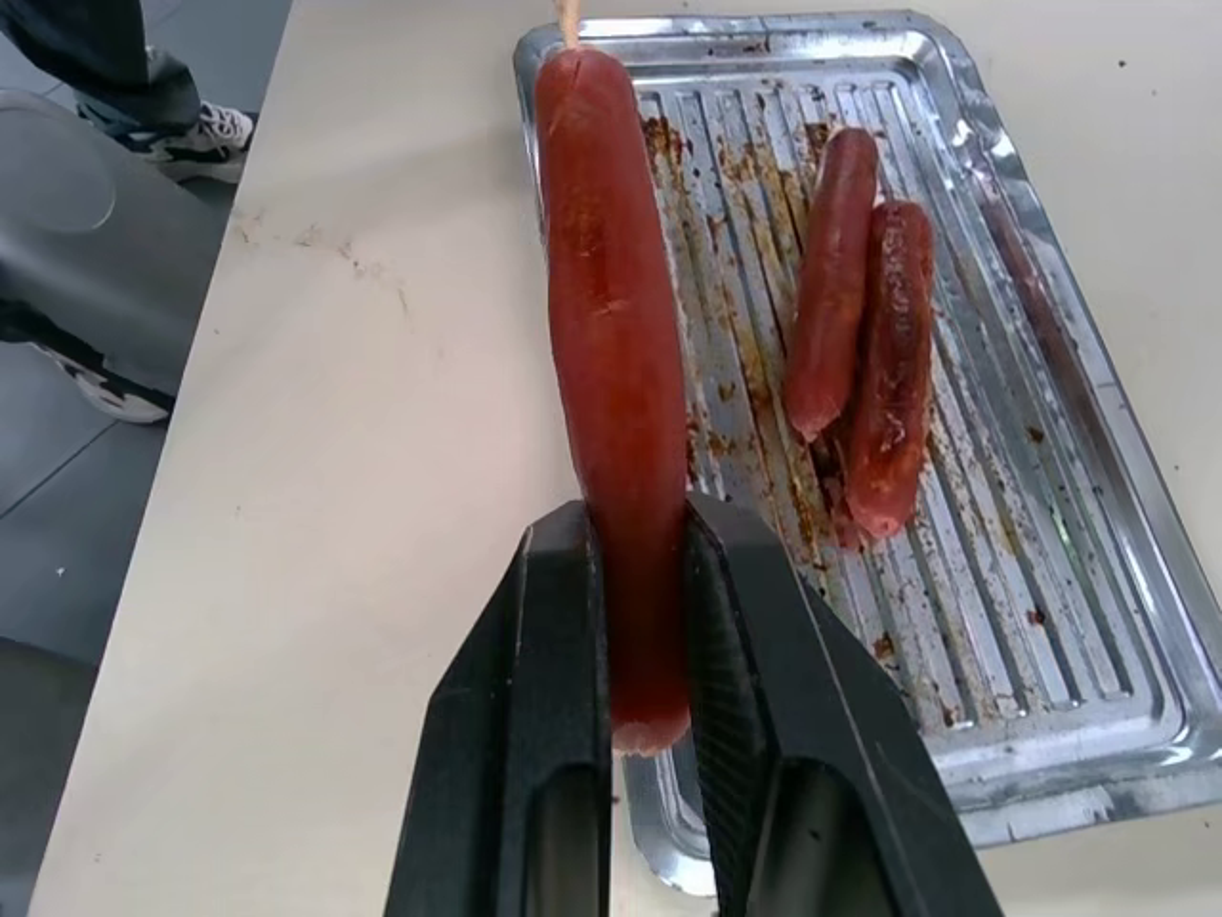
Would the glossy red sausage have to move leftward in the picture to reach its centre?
yes
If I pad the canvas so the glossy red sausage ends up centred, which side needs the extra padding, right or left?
right
